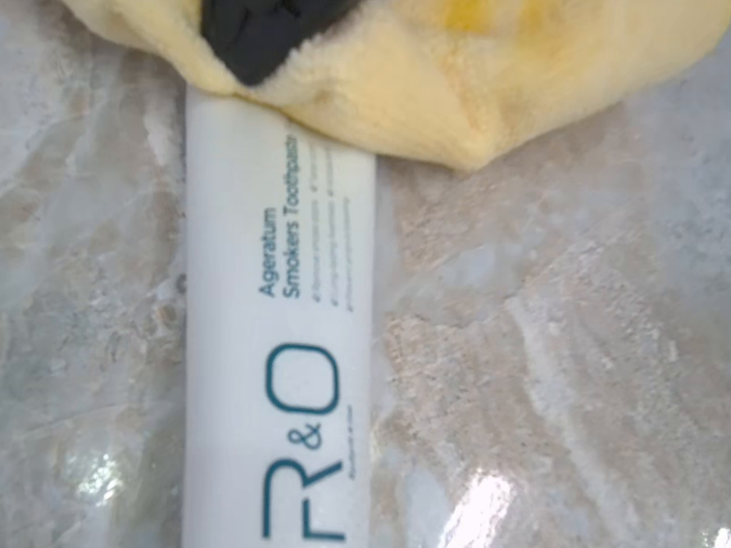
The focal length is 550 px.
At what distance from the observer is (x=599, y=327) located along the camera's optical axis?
0.470ft

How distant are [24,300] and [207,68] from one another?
5.7cm

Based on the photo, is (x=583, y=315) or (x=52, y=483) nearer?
(x=52, y=483)

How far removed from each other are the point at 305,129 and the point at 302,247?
2.5 cm

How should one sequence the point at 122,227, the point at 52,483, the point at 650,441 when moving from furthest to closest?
the point at 650,441 → the point at 122,227 → the point at 52,483

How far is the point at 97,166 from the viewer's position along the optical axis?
116mm

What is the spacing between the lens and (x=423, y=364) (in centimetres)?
12.5

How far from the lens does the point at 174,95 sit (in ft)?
0.422

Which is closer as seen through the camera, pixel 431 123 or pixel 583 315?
pixel 431 123

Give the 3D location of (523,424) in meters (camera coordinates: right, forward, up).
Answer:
(0.034, 0.127, -0.032)

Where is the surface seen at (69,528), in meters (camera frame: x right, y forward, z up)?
(-0.054, 0.090, -0.044)

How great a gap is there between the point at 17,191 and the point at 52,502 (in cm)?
6.1

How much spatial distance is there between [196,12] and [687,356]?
13.7 cm

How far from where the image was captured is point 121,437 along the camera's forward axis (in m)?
0.098

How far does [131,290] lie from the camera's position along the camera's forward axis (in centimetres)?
10.9

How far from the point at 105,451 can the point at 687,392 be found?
135mm

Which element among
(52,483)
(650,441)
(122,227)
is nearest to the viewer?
(52,483)

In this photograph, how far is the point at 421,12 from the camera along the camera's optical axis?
126 millimetres

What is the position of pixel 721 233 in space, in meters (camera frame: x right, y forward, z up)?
(0.093, 0.167, 0.009)

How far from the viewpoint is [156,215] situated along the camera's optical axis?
0.117m

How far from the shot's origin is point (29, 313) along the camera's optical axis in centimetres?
10.1

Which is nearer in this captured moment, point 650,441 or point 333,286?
point 333,286

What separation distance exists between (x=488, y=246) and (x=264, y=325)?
0.068 m
